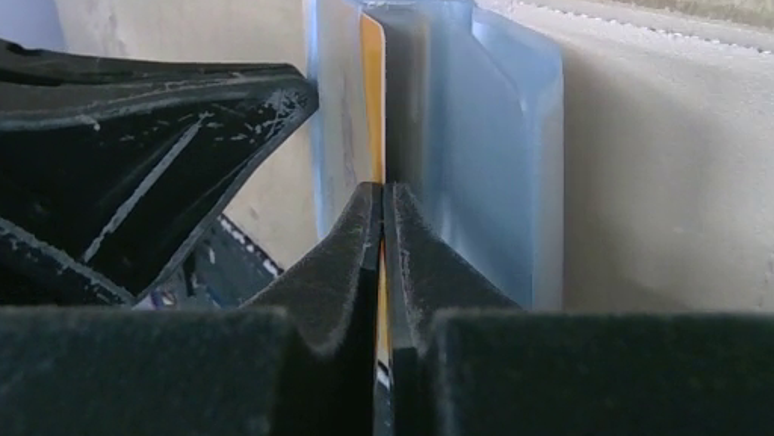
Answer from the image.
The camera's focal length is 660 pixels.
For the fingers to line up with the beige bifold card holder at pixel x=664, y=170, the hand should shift 52 millimetres to the right.
